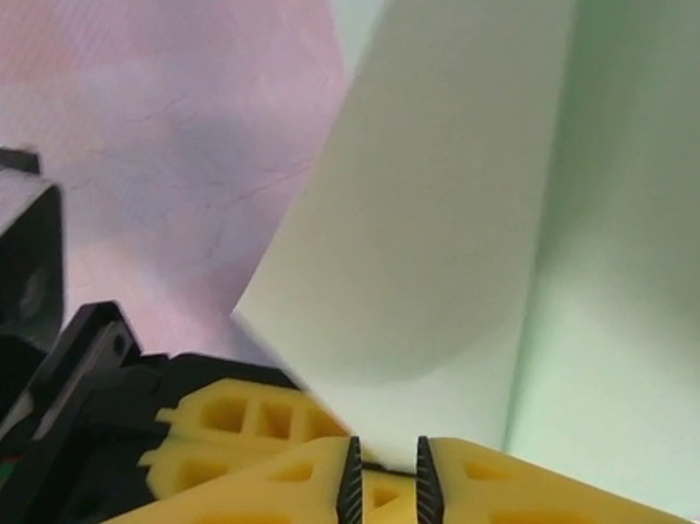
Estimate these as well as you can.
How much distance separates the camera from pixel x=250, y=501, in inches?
2.9 inches
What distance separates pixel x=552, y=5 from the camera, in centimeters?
9.3 centimeters
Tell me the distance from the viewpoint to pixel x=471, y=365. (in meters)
0.124 meters
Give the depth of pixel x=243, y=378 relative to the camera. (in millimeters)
161 millimeters
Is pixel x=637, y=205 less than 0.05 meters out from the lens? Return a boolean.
false
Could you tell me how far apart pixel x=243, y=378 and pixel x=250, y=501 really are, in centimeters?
8.9 centimeters
